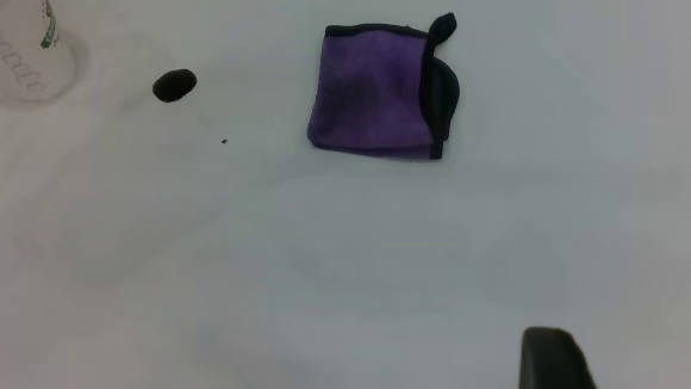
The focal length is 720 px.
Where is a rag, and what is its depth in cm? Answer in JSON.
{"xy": [379, 91], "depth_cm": 58.4}
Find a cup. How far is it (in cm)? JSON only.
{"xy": [26, 23], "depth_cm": 55.2}
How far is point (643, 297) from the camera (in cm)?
48.9
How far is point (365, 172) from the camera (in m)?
0.556
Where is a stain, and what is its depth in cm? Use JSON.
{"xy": [175, 86], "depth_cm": 61.4}
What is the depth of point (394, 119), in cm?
56.6
